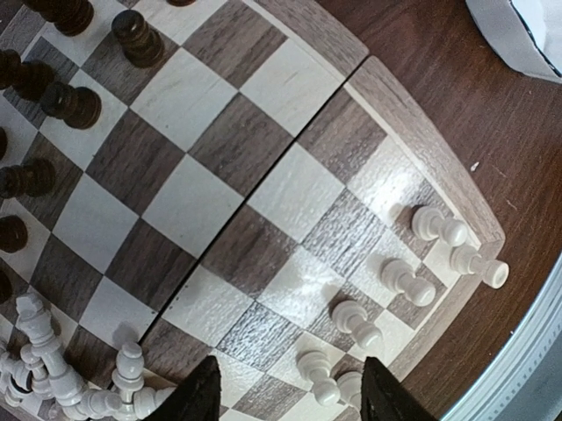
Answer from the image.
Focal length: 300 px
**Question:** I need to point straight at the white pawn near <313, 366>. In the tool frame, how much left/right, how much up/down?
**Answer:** To center the white pawn near <313, 366> on the tool axis, the gripper moves 10 mm right and 29 mm down.

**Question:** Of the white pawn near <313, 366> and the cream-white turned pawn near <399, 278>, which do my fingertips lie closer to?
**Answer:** Considering the white pawn near <313, 366> and the cream-white turned pawn near <399, 278>, the one nearest the gripper tips turns out to be the white pawn.

